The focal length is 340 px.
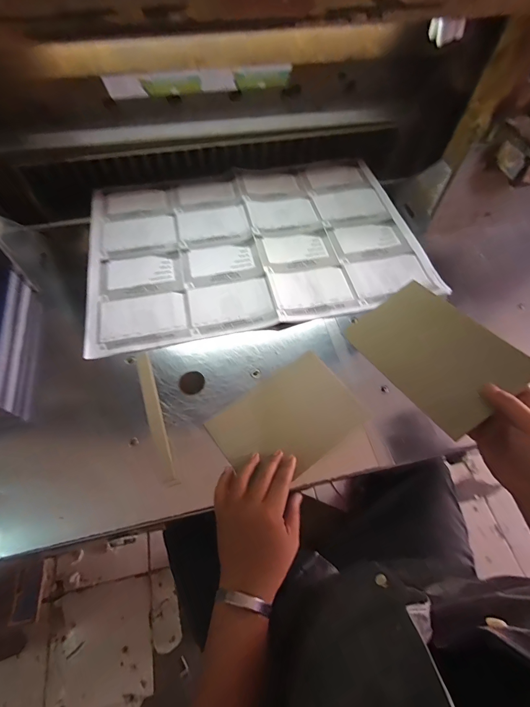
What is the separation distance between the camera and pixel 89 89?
468 mm

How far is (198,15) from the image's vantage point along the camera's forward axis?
1.231 feet

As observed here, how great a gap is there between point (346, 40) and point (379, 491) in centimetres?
69.9

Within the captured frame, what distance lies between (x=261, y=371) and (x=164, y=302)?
22.0 centimetres

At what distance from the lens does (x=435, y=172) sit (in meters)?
0.622

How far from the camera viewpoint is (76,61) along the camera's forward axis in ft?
1.417

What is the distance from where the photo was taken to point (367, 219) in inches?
28.54

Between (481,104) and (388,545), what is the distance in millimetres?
738

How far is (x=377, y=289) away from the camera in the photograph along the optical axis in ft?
2.032

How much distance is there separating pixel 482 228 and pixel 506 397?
1.544ft

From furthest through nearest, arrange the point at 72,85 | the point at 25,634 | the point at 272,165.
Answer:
the point at 25,634, the point at 272,165, the point at 72,85

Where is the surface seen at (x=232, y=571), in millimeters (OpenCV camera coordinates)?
(-36, 244, 376)

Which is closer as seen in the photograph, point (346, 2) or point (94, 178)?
point (346, 2)

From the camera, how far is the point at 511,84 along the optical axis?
52.9 cm

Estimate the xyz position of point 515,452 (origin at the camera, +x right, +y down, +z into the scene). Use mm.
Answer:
(276, 109, 372)

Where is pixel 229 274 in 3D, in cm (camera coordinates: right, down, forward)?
(-6.7, -14.8, 63.4)

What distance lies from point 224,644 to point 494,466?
351 millimetres

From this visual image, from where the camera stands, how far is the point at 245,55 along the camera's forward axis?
47.6 centimetres

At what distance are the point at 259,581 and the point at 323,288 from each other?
462 millimetres

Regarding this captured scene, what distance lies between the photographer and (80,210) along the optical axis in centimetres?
71.6

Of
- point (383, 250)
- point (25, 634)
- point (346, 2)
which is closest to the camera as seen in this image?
point (346, 2)

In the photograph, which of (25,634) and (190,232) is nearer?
(190,232)

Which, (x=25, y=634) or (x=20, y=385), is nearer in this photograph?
(x=20, y=385)
